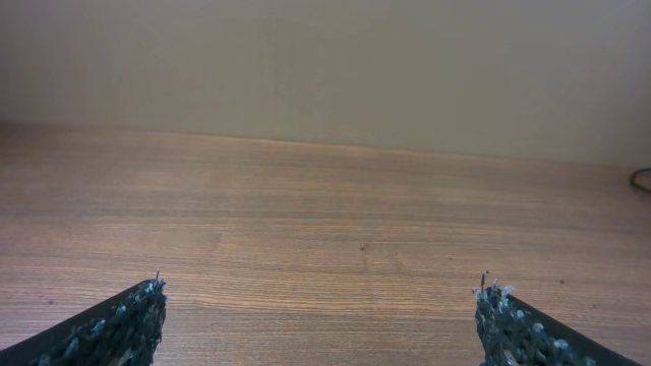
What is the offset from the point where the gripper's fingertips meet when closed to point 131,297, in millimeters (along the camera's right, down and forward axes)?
(-46, -6, -16)

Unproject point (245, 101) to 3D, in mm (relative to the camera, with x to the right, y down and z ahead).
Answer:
(-144, -148, 589)

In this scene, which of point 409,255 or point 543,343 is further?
point 409,255

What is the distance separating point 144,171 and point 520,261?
514 millimetres

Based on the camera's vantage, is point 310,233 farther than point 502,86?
No

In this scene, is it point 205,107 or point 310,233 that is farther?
point 205,107

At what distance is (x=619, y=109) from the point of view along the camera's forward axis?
24.05 inches

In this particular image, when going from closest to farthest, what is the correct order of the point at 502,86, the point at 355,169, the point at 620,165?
the point at 355,169
the point at 502,86
the point at 620,165

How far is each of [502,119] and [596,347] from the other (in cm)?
64.2

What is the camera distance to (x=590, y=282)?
0.366 m

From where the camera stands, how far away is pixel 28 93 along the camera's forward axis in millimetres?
567

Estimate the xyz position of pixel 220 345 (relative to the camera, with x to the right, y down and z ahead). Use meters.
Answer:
(-0.085, 0.129, 0.262)

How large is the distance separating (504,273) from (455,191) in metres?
0.175

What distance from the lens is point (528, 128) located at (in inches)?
24.71

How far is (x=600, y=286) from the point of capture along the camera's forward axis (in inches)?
14.30

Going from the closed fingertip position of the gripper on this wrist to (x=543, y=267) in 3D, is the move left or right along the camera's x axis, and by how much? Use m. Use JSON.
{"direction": "right", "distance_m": 0.253}

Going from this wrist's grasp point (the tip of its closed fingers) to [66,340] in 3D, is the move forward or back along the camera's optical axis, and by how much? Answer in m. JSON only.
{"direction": "back", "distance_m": 0.035}

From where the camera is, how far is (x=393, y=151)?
625 millimetres

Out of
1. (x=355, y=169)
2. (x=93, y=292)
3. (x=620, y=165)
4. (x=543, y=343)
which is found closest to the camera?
(x=543, y=343)

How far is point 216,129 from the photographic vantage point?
2.010 feet

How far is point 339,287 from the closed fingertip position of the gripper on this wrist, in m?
0.242

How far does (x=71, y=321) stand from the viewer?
6.6cm

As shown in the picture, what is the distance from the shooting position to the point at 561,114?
2.017ft

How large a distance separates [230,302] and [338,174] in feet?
0.926

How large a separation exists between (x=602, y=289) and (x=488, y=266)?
12.2 cm

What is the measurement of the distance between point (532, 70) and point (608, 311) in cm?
41.5

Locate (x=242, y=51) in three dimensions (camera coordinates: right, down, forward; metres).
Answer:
(-0.139, -0.221, 0.547)
